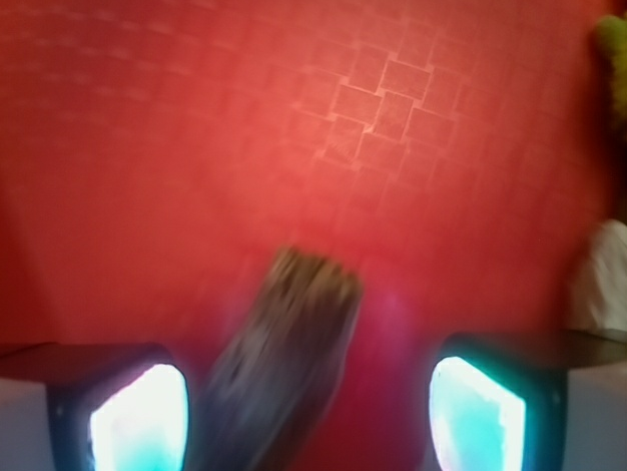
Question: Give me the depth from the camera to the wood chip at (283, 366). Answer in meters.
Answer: 0.089 meters

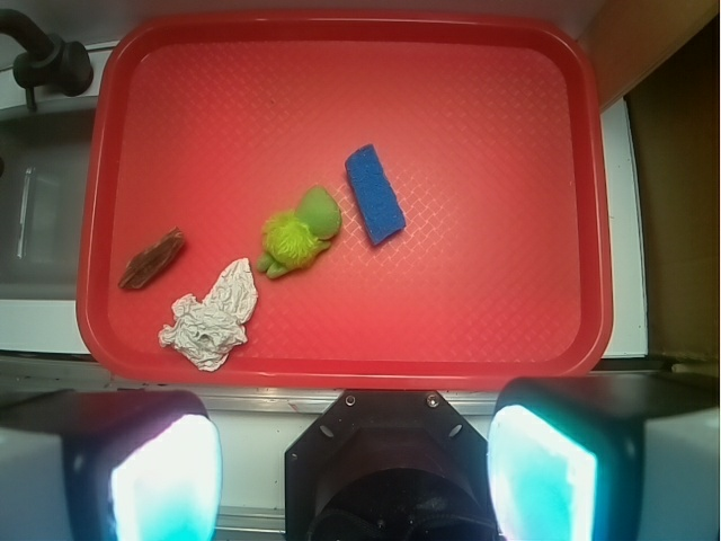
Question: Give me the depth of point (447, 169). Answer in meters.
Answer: 0.330 meters

